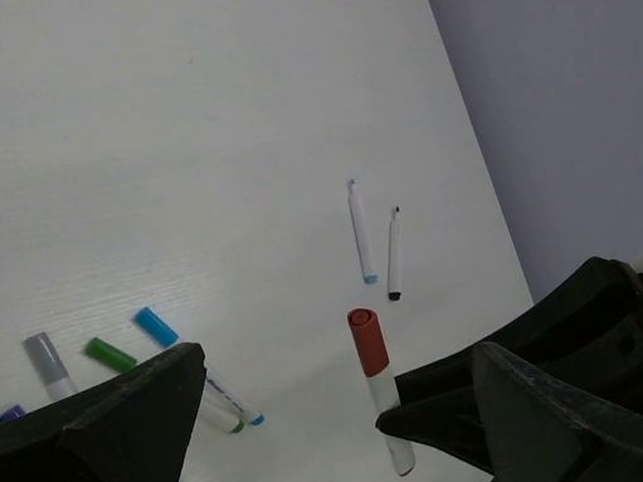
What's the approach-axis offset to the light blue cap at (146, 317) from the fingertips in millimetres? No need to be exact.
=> 119 millimeters
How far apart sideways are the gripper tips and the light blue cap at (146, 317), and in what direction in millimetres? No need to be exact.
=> left 137 millimeters
